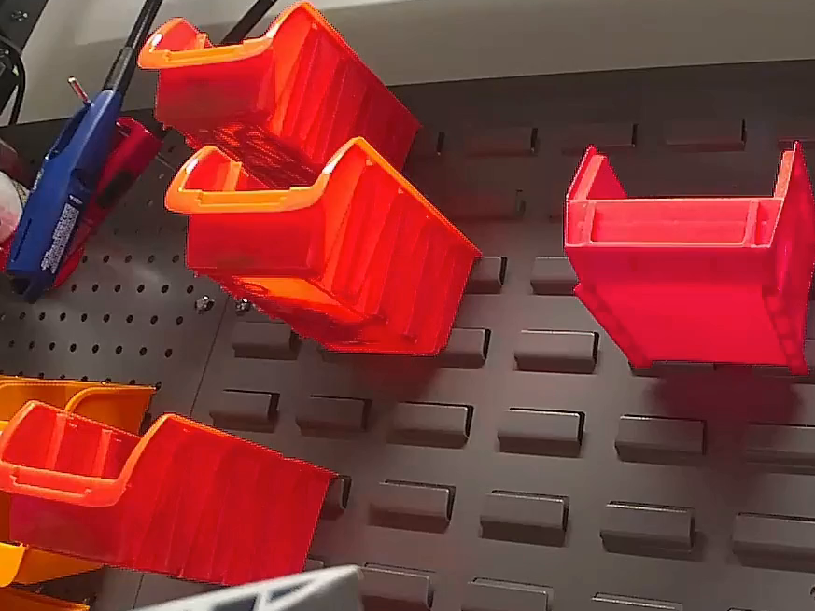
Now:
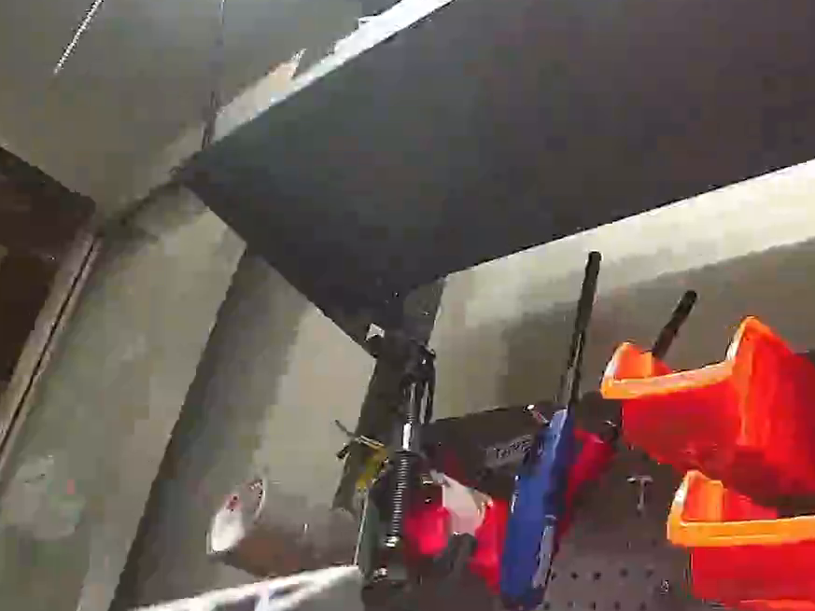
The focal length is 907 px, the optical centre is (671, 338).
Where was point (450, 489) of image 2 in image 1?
out of view
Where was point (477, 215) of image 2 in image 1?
out of view
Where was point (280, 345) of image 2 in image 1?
out of view
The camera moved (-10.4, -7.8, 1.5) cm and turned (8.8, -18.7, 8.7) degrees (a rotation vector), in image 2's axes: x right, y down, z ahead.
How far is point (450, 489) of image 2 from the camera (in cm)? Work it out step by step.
Same point in image 1: out of view, so can't triangulate
Depth ~ 74.5 cm
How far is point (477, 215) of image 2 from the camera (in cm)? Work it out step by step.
Same point in image 1: out of view, so can't triangulate
Depth ~ 92.2 cm
